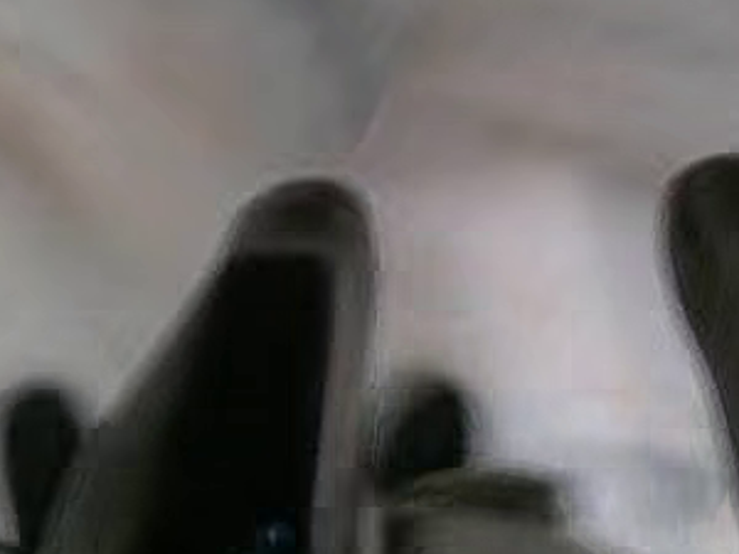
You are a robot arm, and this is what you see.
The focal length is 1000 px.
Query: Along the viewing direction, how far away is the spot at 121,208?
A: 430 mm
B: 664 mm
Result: B: 664 mm
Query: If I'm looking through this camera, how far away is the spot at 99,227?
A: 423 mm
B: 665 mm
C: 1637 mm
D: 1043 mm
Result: B: 665 mm
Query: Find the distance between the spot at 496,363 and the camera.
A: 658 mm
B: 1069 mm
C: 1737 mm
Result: A: 658 mm
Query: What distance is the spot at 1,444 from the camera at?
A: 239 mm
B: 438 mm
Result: B: 438 mm
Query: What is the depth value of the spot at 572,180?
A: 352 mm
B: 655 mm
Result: B: 655 mm
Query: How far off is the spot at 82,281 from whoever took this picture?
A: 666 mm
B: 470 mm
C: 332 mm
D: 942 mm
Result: A: 666 mm
